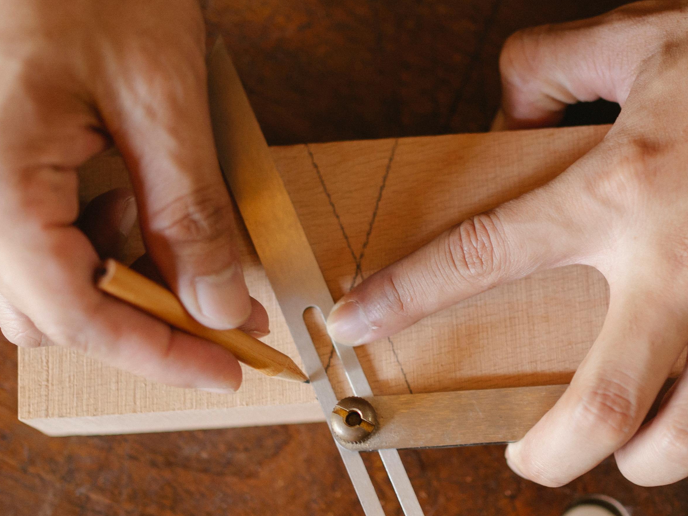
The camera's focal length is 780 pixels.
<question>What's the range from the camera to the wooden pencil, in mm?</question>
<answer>215 millimeters</answer>
